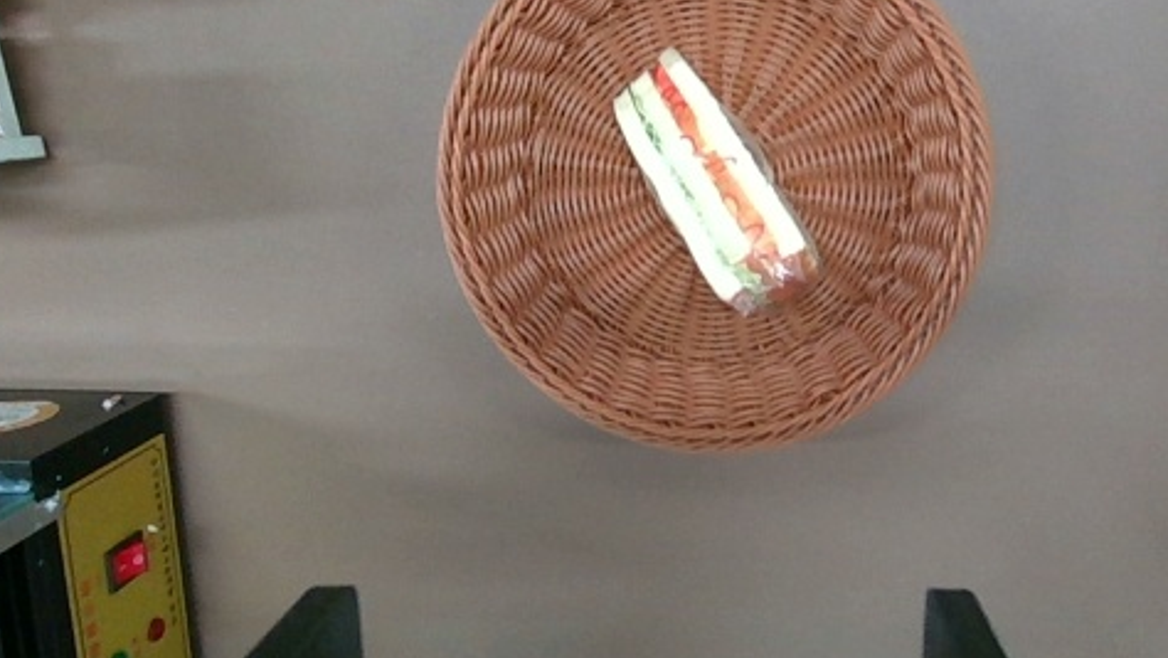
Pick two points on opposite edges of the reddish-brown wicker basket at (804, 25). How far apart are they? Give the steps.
Physical size ≈ 29.0 cm
Edges: (439, 172), (991, 172)
Size in pixels = 991 - 439 = 552 px
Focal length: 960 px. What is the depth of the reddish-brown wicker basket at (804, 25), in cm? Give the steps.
Depth = focal length * physical size / size in pixels = 960 * 29.0 / 552 = 50.4 cm
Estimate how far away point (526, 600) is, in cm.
61.9
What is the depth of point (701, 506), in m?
0.601
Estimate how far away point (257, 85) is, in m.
0.557
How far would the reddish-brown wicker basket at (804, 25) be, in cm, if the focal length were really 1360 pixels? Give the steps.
Depth = focal length * physical size / size in pixels = 1360 * 29.0 / 552 = 71.4 cm
